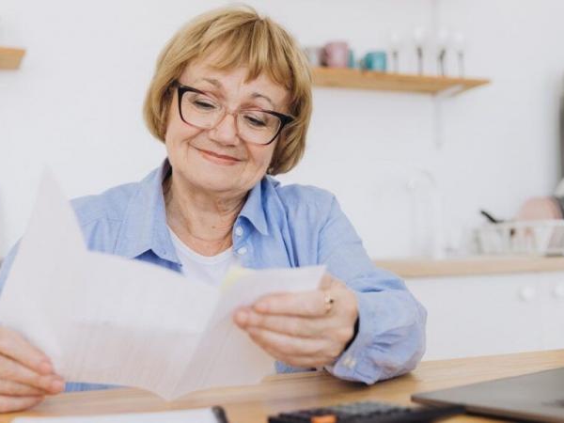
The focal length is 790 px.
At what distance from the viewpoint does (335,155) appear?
2.90 metres

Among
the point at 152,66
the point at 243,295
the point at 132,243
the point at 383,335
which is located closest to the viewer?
the point at 243,295

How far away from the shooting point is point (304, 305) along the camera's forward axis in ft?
2.62

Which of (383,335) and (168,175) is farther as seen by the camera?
(168,175)

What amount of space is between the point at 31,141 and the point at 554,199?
185 centimetres

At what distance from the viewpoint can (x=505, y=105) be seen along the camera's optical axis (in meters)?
3.22

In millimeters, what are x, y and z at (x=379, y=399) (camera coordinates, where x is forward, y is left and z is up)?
(905, -111, -214)

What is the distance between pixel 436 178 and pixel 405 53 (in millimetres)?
495

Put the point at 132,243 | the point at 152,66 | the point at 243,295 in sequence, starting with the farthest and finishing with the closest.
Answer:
the point at 152,66, the point at 132,243, the point at 243,295

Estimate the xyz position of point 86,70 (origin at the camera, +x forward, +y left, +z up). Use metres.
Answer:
(2.57, 0.63, 0.45)

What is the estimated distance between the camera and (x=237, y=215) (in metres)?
1.44

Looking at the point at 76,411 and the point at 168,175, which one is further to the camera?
the point at 168,175

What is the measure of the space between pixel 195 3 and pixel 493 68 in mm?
1258

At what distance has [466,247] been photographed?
310cm

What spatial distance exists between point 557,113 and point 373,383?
2.61m

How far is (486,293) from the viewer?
2.49 metres

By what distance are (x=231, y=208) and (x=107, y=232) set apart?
0.80 ft

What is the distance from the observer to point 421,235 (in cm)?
301

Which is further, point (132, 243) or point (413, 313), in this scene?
point (132, 243)

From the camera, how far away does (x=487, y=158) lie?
317cm

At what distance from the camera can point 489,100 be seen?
3.19 meters

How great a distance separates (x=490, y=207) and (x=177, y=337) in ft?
8.48

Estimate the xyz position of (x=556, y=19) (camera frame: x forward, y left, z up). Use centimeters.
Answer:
(335, -116, 81)
